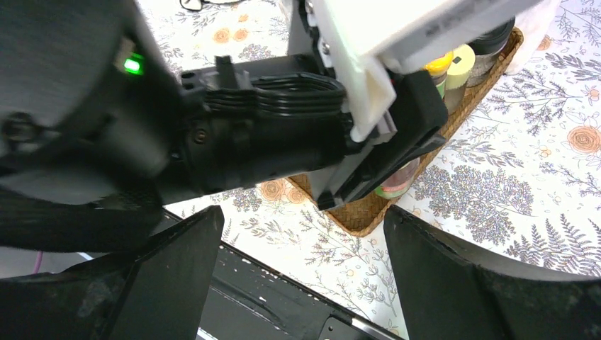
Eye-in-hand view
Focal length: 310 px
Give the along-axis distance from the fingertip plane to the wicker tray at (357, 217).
Still 6.1 in.
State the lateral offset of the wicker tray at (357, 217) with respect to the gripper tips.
Should be 3.1 in to the right.
